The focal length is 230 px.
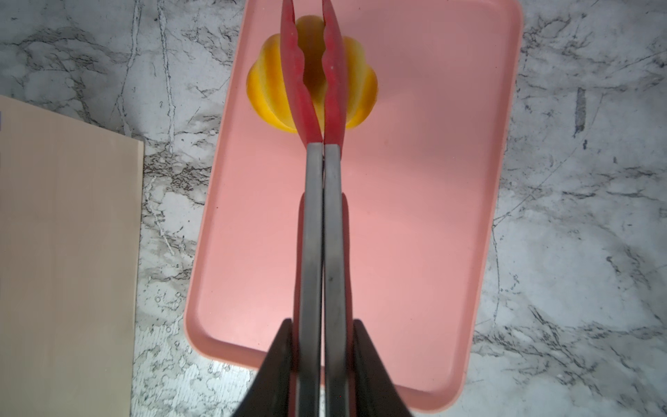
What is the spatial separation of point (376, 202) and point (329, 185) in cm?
14.6

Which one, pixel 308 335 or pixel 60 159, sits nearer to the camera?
pixel 308 335

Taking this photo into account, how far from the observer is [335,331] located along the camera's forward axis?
78 millimetres

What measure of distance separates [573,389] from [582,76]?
0.922 ft

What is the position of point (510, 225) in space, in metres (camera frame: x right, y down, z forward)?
(0.183, 0.023, 0.228)

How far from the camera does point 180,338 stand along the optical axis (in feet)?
0.784

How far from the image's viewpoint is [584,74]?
0.754 feet

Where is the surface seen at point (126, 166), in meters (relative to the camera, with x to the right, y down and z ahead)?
(-0.186, -0.030, 0.220)

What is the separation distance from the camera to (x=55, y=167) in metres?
0.165

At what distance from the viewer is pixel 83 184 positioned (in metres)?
0.183

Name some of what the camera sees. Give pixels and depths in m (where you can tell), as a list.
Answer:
- yellow ridged roll [270, 90]
- pink tray [415, 235]: 0.228 m
- bench [577, 216]: 0.225 m

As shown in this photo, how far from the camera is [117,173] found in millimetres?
211

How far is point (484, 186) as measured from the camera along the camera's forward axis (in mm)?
226

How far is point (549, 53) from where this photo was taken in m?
0.232

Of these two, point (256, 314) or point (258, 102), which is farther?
point (256, 314)

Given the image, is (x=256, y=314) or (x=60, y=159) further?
(x=256, y=314)

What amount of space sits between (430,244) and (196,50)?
1.009 feet

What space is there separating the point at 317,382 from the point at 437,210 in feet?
0.644
